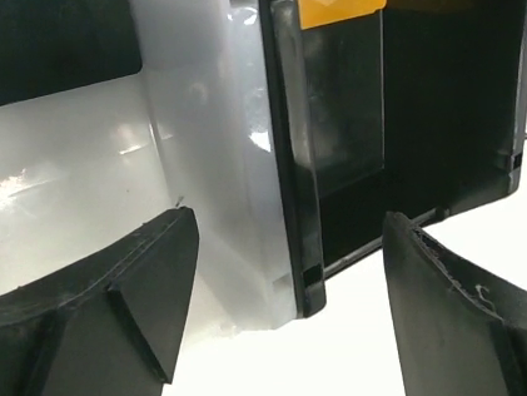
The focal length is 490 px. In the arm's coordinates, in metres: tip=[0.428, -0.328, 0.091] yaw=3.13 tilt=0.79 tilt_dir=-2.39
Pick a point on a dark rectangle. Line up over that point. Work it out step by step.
Dark rectangle: pixel (15, 11)
Going straight down, the gripper lands at: (285, 218)
Error right in the image ≈ -0.055 m
Error up in the image ≈ 0.058 m
Image right, in the arm's axes = (cos(yaw), sin(yaw)) = (cos(3.13), sin(3.13)) = (-1.000, 0.012)
Image up, in the arm's axes = (-sin(yaw), cos(yaw)) = (-0.012, -1.000)
Move = error right × image right + error up × image up = -0.055 × (-1.000, 0.012) + 0.058 × (-0.012, -1.000) = (0.054, -0.059) m
Target = tip + move = (0.428, -0.328) + (0.054, -0.059) = (0.482, -0.387) m
Distance to move = √(0.054² + (-0.059)²) = 0.080 m
Already lined up (within 0.02 m)? 0.080 ≥ 0.02, so no
